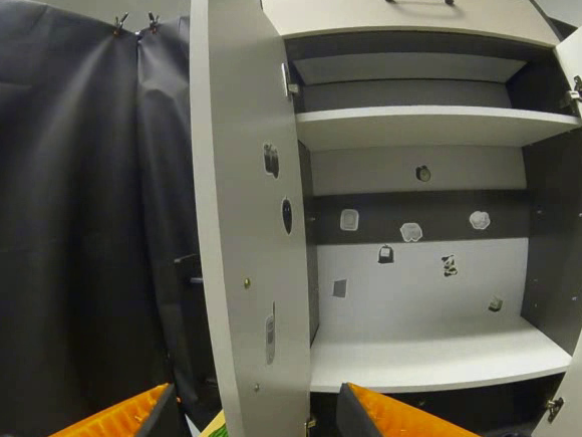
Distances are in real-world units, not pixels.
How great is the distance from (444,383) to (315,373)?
20.5 cm

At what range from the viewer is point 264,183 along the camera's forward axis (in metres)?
0.27

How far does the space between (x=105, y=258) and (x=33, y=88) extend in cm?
46.4

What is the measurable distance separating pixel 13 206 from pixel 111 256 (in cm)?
26.8

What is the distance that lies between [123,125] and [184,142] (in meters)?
0.17

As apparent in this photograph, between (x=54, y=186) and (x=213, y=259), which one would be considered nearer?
(x=213, y=259)

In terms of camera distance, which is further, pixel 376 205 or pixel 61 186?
pixel 376 205

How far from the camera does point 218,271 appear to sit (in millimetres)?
178

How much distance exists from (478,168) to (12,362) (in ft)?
3.33

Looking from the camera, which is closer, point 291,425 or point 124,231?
point 291,425

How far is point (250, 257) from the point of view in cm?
22.2

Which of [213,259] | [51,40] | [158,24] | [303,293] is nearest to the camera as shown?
[213,259]

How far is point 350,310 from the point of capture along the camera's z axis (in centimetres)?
68.7

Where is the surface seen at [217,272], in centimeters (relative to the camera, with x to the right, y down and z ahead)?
(-4.2, 3.5, 17.8)

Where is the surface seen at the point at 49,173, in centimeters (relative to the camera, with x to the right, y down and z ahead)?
(-46.5, -11.5, 49.2)

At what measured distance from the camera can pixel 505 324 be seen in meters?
0.55

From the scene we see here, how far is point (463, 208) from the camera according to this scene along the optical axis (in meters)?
0.63

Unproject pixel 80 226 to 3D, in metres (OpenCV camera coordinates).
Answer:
(-0.429, 0.009, 0.557)

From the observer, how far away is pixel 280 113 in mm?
353

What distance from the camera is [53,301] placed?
0.46m

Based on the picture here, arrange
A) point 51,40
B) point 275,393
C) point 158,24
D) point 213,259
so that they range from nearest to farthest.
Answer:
point 213,259 → point 275,393 → point 51,40 → point 158,24

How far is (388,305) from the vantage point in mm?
667

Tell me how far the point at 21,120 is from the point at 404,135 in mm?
722
